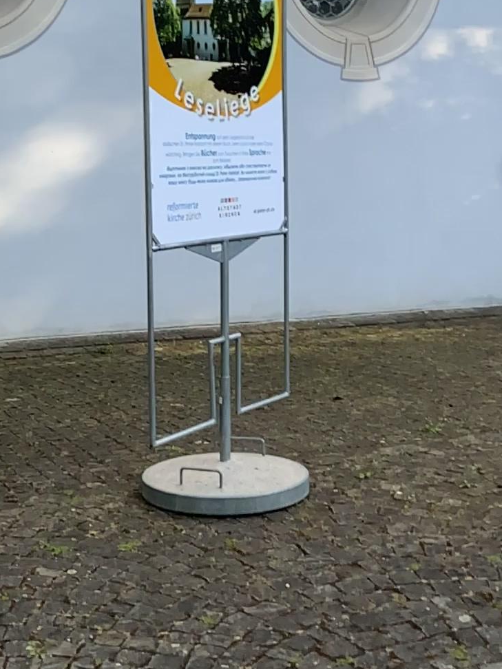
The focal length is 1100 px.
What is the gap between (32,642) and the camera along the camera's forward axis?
2898 mm

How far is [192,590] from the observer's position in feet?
10.7

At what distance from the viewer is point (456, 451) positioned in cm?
469

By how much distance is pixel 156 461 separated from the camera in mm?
4429

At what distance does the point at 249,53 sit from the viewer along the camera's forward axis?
425 centimetres

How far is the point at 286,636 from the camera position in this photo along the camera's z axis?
9.69 ft

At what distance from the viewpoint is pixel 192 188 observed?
156 inches

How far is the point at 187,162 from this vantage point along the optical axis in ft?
12.9

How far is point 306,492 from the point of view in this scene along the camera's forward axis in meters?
4.14
